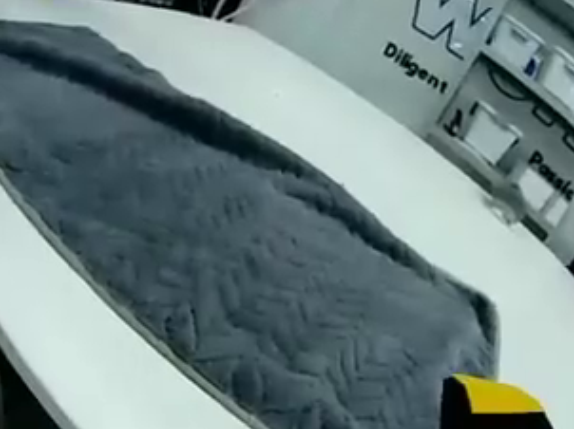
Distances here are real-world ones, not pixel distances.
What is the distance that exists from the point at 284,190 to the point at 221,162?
0.227 ft

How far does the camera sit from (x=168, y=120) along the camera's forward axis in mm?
388

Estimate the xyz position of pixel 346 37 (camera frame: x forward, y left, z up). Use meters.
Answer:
(2.645, -0.461, 1.251)

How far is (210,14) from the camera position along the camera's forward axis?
2.607 meters

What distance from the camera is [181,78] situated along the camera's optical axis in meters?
0.545

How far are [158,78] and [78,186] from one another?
0.266 meters

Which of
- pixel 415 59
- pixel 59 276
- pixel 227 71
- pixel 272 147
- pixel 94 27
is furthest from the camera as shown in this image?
pixel 415 59

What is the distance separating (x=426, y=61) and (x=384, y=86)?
36.0cm

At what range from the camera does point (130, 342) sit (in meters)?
0.193

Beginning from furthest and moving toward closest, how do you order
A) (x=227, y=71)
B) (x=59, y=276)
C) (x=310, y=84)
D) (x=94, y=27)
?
(x=310, y=84), (x=227, y=71), (x=94, y=27), (x=59, y=276)

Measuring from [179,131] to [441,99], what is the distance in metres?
2.588

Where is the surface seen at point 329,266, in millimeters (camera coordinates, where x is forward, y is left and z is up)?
(338, -37, -44)

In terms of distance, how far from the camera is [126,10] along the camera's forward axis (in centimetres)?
75.4

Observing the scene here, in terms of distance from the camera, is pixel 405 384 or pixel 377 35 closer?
pixel 405 384

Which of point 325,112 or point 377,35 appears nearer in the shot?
point 325,112

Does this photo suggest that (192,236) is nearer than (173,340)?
No

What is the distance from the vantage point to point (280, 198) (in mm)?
388

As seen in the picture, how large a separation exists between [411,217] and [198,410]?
0.458 meters

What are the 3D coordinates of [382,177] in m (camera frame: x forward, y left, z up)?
(0.649, -0.160, 0.059)

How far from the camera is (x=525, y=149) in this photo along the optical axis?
2.412 metres

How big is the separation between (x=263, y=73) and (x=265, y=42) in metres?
0.447

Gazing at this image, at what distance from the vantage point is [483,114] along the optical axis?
6.886 ft

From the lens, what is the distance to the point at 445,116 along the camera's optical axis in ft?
8.101
